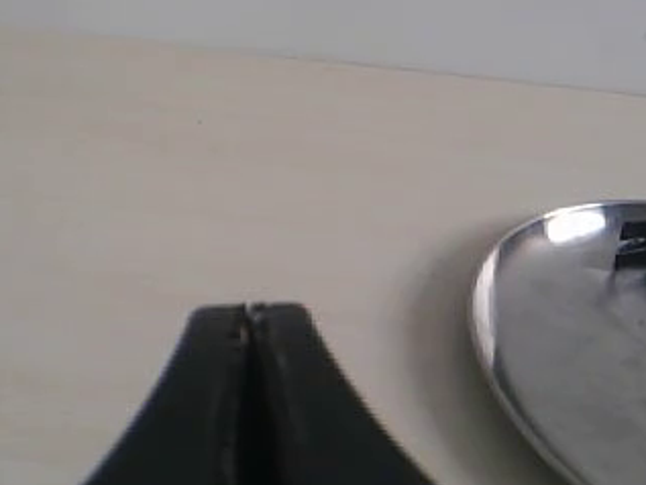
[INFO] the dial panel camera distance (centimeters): not found
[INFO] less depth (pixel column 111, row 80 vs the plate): plate
